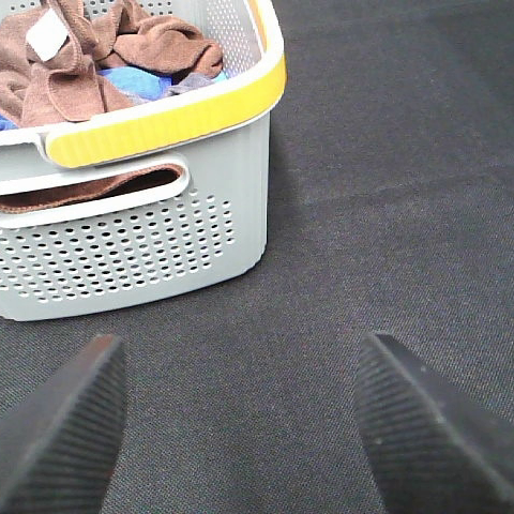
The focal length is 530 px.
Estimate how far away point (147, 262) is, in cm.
37.7
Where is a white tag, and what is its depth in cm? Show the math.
Pixel: (46, 36)
Edge pixels: (34, 50), (62, 22)
Apparent size = sqrt((62 - 34)^2 + (50 - 22)^2) = 40 px
Actual size ≈ 3.2 cm
Depth = focal length * actual size / apparent size = 530 * 3.2 / 40 = 42.4 cm
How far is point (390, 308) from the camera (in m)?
0.404
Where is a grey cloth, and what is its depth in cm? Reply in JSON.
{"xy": [427, 157], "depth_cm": 50.4}
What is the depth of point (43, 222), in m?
0.318
